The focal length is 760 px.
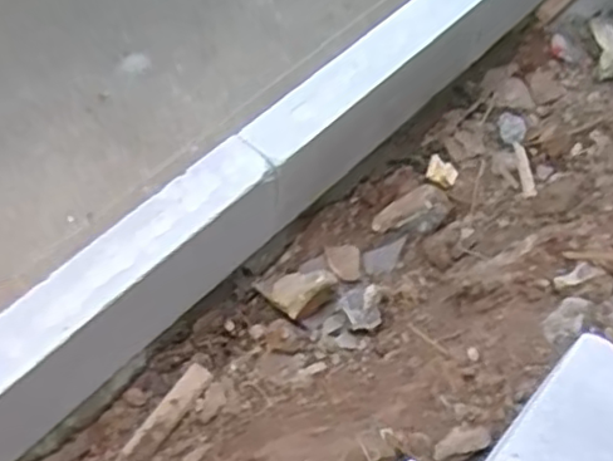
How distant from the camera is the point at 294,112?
3.977ft

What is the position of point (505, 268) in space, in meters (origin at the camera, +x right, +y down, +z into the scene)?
(0.284, 0.054, 1.101)

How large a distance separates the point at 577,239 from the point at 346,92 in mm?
427

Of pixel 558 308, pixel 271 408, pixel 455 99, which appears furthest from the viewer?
pixel 455 99

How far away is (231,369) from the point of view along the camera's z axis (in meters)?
1.160

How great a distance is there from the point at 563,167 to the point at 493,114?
0.186 metres

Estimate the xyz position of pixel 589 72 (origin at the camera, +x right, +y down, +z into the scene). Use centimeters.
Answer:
(56.9, -31.9, 153.9)

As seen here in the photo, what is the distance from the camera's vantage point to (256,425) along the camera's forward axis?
1.105 m

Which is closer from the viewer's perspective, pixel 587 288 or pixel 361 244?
pixel 587 288

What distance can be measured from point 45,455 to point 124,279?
30.3 centimetres

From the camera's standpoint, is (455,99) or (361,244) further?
(455,99)

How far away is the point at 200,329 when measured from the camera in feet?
4.030

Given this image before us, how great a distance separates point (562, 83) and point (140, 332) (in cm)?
96.7

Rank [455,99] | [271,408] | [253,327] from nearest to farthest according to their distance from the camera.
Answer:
[271,408] → [253,327] → [455,99]

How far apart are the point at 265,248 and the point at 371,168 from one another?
26.6 cm

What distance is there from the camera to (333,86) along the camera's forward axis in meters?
1.265

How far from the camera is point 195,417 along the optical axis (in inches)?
44.15

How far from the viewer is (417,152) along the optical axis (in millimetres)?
1434

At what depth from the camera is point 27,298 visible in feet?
3.320

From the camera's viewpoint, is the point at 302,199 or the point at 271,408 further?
the point at 302,199

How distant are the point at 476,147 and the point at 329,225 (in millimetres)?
333

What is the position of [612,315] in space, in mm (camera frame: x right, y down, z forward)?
(391, 109, 993)

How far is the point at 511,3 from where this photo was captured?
5.041 ft
